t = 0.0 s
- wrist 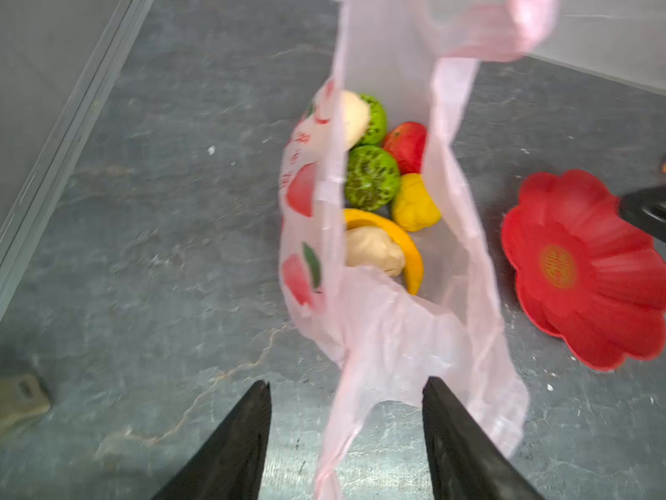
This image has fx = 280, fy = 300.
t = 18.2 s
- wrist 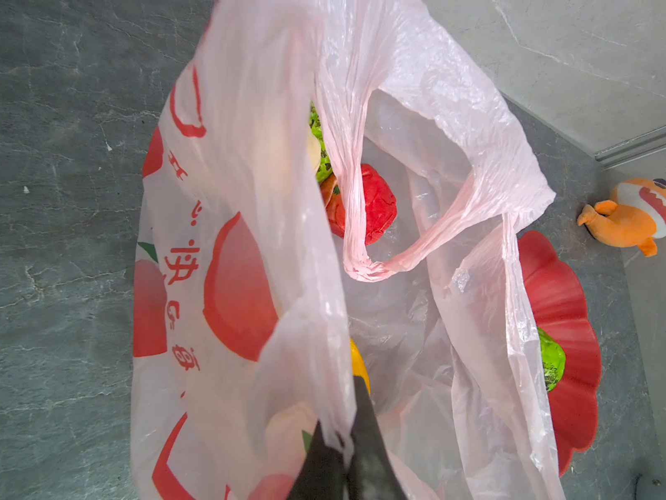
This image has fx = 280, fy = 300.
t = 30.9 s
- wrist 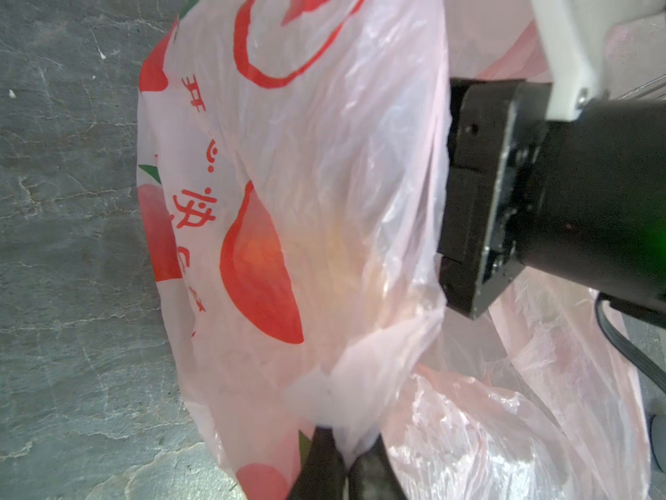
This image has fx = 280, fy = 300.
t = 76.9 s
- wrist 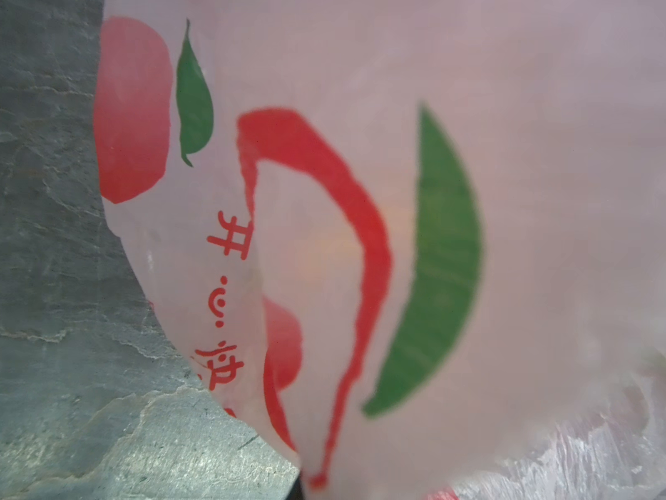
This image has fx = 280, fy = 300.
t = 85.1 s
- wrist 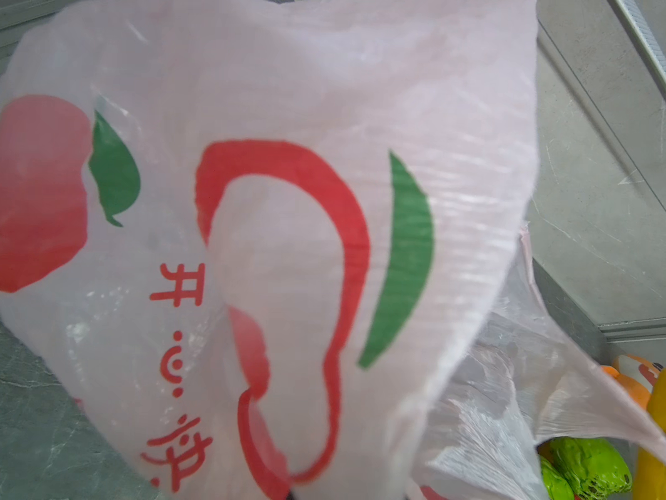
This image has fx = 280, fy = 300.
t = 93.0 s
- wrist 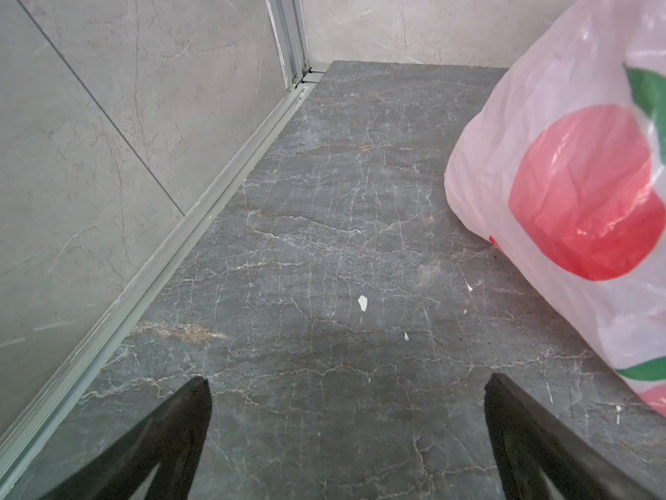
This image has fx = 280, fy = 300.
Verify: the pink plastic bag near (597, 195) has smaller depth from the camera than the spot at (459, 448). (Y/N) Y.
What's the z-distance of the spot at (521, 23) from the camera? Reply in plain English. From where the picture was taken, the spot at (521, 23) is about 29.6 cm away.
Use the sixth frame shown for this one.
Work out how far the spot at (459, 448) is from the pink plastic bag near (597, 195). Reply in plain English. Taking depth into account, the spot at (459, 448) and the pink plastic bag near (597, 195) are 12.1 cm apart.
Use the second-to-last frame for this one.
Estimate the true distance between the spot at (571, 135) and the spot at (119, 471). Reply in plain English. The 3D distance between the spot at (571, 135) and the spot at (119, 471) comes to 69.1 cm.
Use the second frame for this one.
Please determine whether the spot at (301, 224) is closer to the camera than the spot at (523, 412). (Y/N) Y.
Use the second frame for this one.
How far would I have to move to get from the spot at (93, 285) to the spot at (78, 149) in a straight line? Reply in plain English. In the real scene, the spot at (93, 285) and the spot at (78, 149) are separated by 9.3 cm, point to point.
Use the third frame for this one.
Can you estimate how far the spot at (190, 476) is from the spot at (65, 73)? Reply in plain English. Measured in 3D, the distance from the spot at (65, 73) to the spot at (190, 476) is 24.8 cm.
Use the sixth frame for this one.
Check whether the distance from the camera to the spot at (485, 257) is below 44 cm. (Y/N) Y.
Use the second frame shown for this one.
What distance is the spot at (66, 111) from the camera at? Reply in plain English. Measured from the camera, the spot at (66, 111) is 20.8 cm away.
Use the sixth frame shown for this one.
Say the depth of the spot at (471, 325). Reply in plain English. Relative to the camera, the spot at (471, 325) sits at a depth of 16.5 cm.
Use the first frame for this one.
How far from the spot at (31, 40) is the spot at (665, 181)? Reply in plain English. Taking depth into account, the spot at (665, 181) and the spot at (31, 40) are 100.3 cm apart.
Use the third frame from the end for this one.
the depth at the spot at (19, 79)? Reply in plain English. Measured from the camera, the spot at (19, 79) is 13.8 cm away.
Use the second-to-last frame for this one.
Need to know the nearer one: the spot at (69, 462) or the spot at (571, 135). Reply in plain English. Of the spot at (69, 462) and the spot at (571, 135), the lower depth value goes to the spot at (69, 462).
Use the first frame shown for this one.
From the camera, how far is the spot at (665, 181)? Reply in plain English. The depth of the spot at (665, 181) is 47.1 cm.
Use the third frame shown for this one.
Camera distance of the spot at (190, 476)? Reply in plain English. The range from the camera to the spot at (190, 476) is 17.8 cm.
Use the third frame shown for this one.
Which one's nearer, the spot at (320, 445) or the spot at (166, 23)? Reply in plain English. Depth-wise, of the spot at (320, 445) and the spot at (166, 23), the nearer is the spot at (320, 445).
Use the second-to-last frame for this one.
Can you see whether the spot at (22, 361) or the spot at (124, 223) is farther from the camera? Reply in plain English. Of the spot at (22, 361) and the spot at (124, 223), the one with the larger depth is the spot at (22, 361).
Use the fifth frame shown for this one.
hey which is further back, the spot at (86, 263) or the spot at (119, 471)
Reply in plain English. Checking the spot at (86, 263) against the spot at (119, 471), the farther from the camera turns out to be the spot at (119, 471).
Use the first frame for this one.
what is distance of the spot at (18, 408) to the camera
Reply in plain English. The range from the camera to the spot at (18, 408) is 27.6 cm.
